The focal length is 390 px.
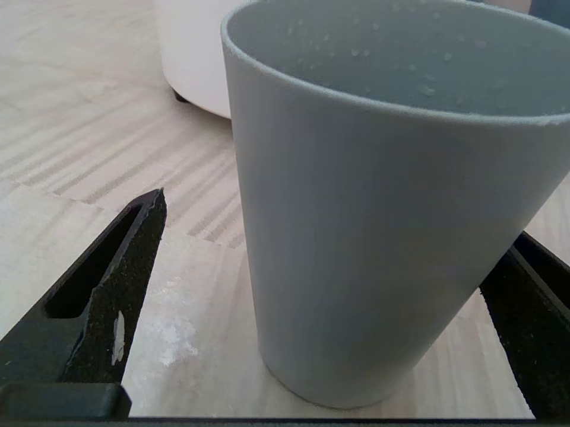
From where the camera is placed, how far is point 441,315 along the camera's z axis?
10.6cm

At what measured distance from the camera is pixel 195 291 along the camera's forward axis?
0.608 ft

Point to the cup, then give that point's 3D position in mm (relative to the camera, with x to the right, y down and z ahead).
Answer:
[382,237], at (20, 5, 80)

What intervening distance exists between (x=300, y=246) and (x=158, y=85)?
32.8 centimetres

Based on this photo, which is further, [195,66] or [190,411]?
[195,66]

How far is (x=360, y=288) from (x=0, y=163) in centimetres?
27.4

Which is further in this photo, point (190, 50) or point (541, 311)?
point (190, 50)

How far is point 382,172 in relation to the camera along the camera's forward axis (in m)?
0.068

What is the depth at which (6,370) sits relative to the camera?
0.225ft

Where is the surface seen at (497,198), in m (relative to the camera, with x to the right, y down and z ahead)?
(0.040, -0.003, 0.073)

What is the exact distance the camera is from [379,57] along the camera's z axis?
126 millimetres

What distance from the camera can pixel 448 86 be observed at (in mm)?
118

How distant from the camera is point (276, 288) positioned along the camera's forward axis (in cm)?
10.7

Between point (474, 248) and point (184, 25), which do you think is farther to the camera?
point (184, 25)

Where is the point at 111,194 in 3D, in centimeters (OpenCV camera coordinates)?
(-10.7, -1.2, 23.8)

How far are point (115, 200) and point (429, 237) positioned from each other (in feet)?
0.672

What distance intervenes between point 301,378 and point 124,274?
72 millimetres

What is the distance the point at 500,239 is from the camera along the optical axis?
86 millimetres
